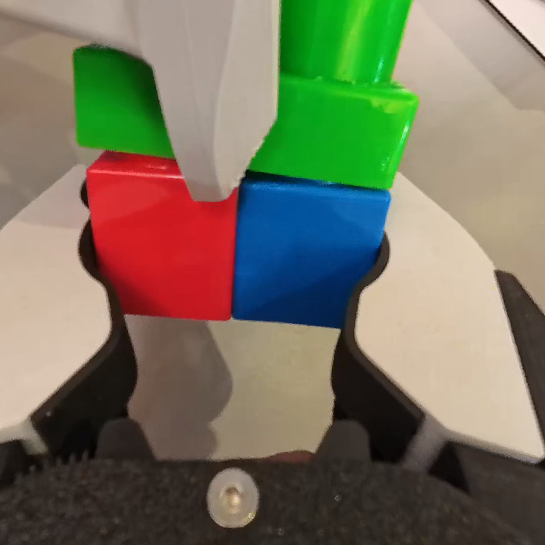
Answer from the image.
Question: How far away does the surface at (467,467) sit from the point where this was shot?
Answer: It's 6.3 centimetres away.

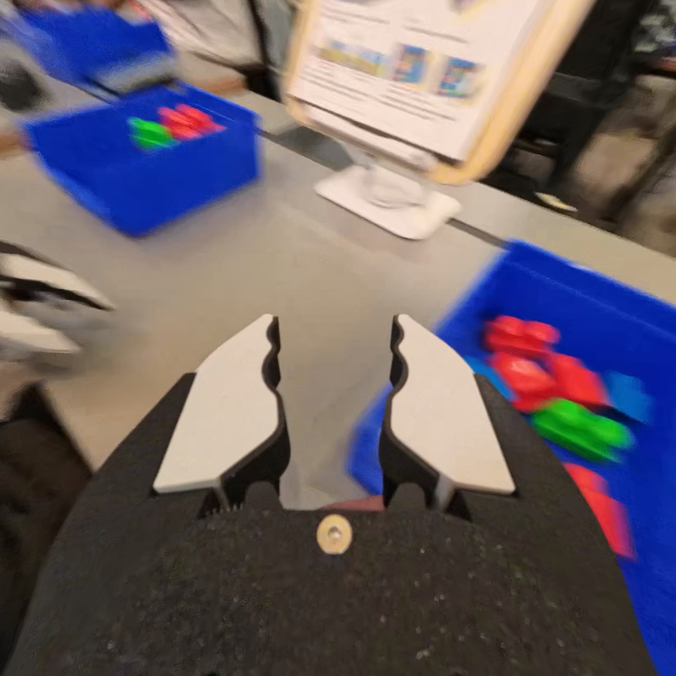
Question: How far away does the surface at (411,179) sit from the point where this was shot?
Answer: It's 58.5 centimetres away.

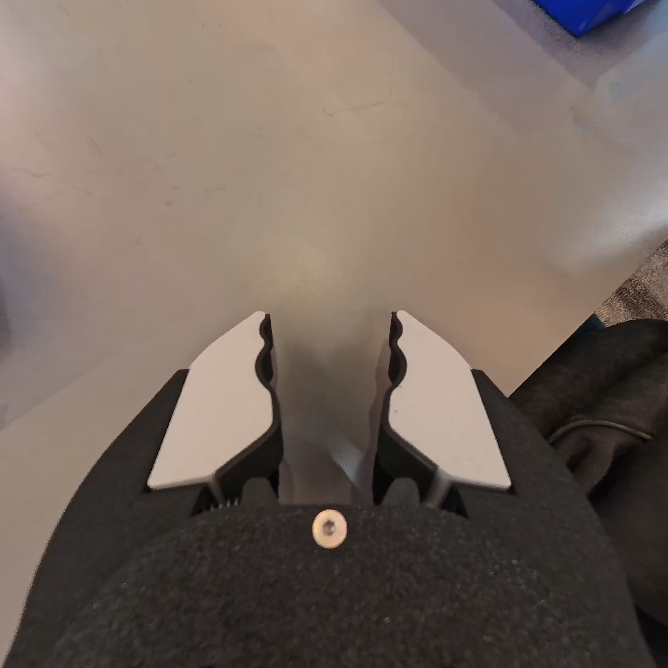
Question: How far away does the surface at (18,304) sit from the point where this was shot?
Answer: It's 14.4 centimetres away.

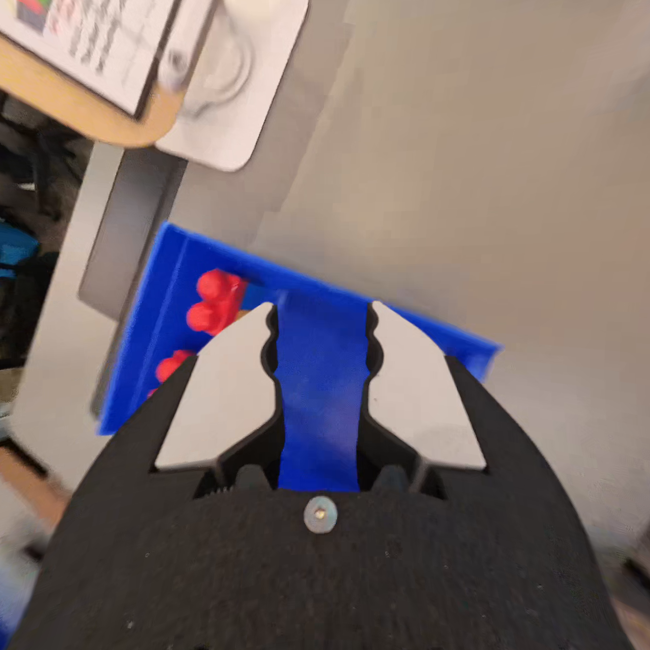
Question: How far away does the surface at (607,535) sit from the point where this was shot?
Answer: It's 22.9 centimetres away.

